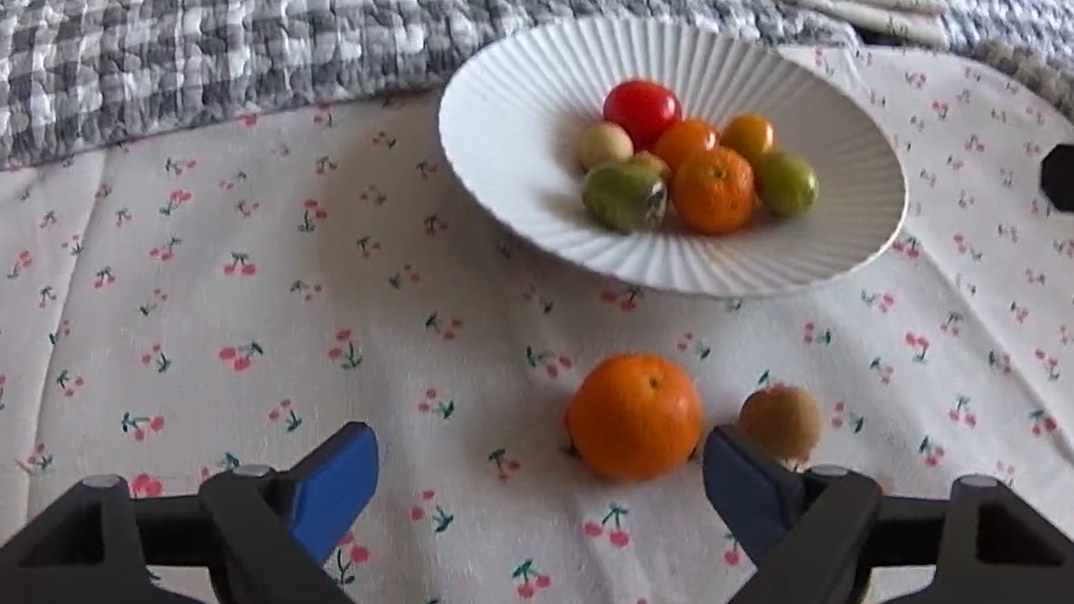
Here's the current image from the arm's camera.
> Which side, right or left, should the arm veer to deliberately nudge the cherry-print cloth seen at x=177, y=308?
left
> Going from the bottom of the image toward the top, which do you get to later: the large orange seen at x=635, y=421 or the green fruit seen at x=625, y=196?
the green fruit
